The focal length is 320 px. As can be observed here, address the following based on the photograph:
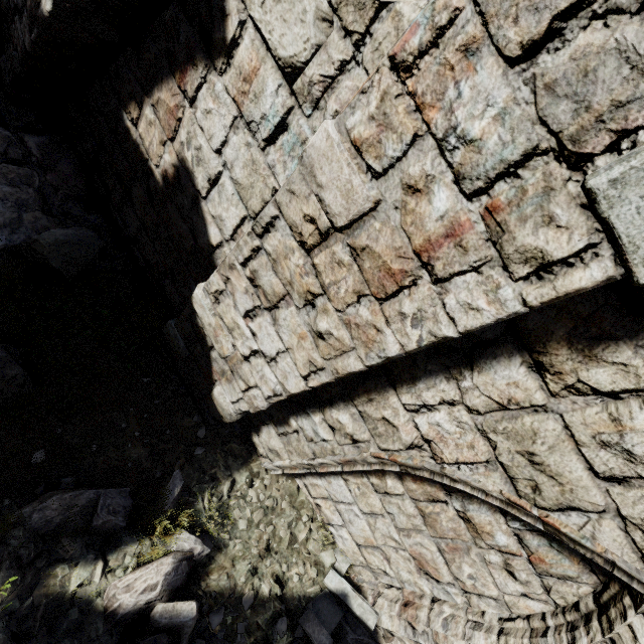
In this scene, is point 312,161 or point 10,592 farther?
point 10,592

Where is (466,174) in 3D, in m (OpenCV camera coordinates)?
(0.61, -0.63, 1.37)

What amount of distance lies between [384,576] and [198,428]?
287 centimetres

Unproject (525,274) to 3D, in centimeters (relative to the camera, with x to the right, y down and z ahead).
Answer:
(86, -20, 136)

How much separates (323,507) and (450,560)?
1663mm

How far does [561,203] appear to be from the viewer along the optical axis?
1.21m

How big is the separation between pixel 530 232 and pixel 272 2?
6.91ft

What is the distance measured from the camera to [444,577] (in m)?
3.19

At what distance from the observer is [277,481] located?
4.28m

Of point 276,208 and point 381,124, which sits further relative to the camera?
point 276,208

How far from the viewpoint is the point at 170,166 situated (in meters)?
3.32

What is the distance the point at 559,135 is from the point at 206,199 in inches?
112

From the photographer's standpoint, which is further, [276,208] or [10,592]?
[10,592]

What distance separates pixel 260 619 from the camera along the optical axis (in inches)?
135

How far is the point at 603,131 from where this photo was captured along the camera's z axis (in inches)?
42.4

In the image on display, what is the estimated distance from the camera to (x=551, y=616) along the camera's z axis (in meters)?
2.50

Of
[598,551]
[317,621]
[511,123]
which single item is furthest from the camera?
[317,621]

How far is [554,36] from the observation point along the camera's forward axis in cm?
107

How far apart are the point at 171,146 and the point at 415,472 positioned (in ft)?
12.4

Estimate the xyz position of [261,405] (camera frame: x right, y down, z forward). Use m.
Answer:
(-0.58, 0.79, 3.06)

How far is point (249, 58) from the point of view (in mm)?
2271

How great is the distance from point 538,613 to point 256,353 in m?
3.15

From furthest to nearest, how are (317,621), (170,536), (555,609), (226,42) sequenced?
(317,621) > (170,536) > (555,609) > (226,42)
